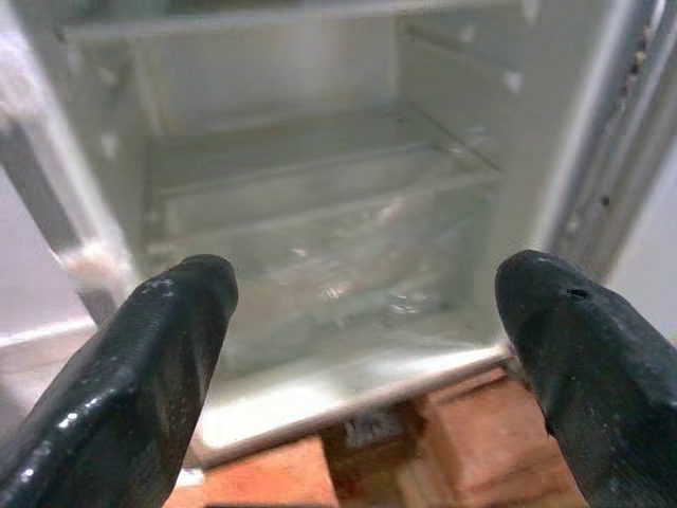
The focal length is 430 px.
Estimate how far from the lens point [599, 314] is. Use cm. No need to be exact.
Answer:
7 cm
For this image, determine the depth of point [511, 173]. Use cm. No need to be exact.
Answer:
46 cm
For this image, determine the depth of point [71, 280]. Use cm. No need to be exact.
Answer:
28 cm
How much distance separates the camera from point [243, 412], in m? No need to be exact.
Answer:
0.52 m
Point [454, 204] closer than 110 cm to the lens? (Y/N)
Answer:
Y
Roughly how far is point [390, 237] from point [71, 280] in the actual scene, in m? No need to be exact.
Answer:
0.32 m
